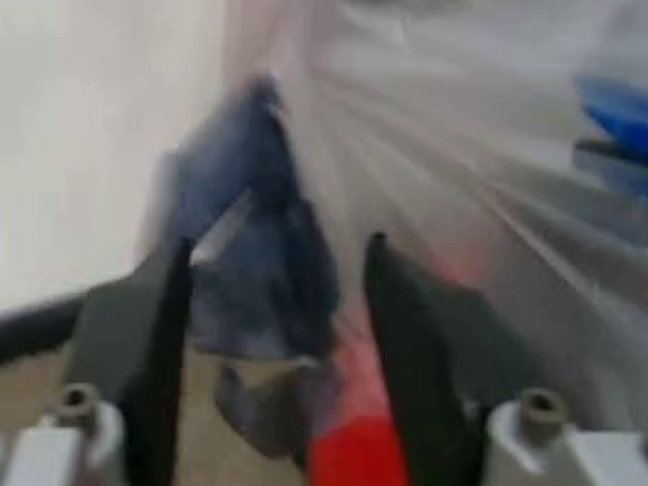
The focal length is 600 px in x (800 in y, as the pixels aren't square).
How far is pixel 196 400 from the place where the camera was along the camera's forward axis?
1.833 ft

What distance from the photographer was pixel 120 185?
445 mm

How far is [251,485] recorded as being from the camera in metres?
0.53

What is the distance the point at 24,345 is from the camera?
50.3cm

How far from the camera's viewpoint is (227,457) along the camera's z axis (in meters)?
0.54

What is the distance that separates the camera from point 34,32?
1.133 ft

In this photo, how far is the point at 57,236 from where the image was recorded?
0.45 m

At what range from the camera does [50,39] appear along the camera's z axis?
35.3 centimetres

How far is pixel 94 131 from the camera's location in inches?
15.97
